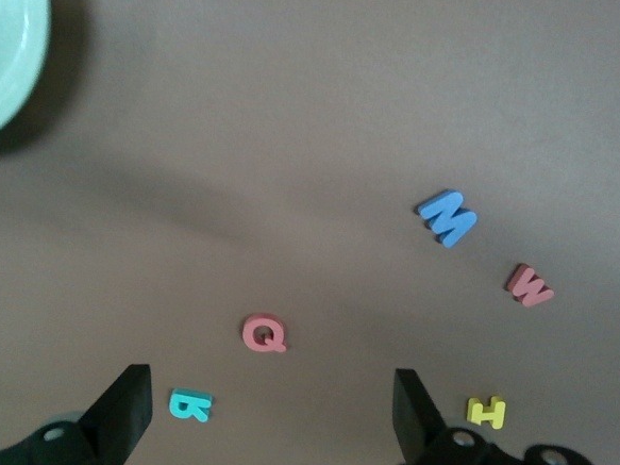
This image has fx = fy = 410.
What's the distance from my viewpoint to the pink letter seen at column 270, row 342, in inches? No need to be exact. From the viewpoint of this photo, the pink letter seen at column 270, row 342 is 13in away.
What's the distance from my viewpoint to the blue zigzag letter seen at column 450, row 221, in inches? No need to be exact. From the viewpoint of this photo, the blue zigzag letter seen at column 450, row 221 is 12in away.
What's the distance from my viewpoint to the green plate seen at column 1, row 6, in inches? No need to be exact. From the viewpoint of this photo, the green plate seen at column 1, row 6 is 10in away.
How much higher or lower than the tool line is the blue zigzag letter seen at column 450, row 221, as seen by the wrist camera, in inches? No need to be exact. Seen from the wrist camera, the blue zigzag letter seen at column 450, row 221 sits off the gripper axis vertically, at 2in up.
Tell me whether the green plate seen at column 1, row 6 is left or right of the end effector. To line up with the green plate seen at column 1, row 6, the gripper must shift left.
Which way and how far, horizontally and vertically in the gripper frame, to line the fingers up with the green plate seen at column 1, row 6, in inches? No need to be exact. The sideways and vertical offset from the gripper's axis to the green plate seen at column 1, row 6 is 7in left and 7in up.
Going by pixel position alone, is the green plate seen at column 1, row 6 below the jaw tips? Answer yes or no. No.
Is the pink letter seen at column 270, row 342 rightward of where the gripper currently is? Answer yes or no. no
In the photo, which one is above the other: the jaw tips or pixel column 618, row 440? The jaw tips appear above pixel column 618, row 440 in the photo.
